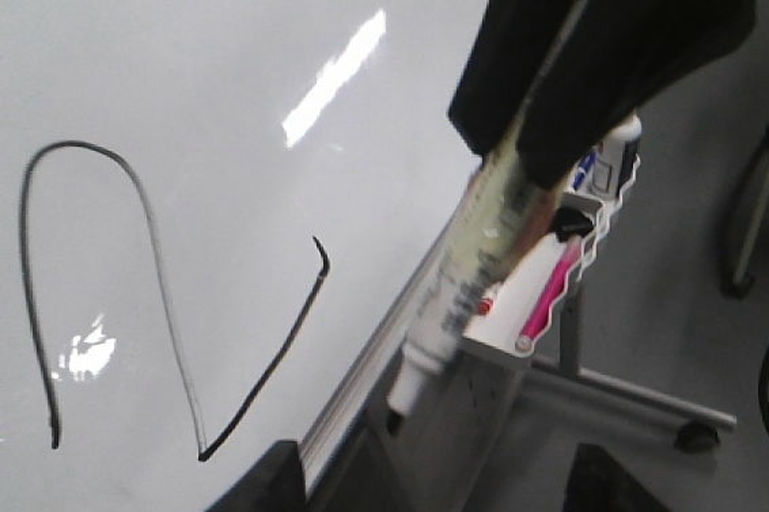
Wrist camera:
Input: If the two objects were actually the same size, which would look bigger in the image, the grey rail seen at <360, 394> or the white marker seen at <455, 291>?
Output: The white marker.
Input: Is the whiteboard seen at <205, 110> less or more of a hazard to an arm working on the right side of the view than to one on the left?
Output: Less.
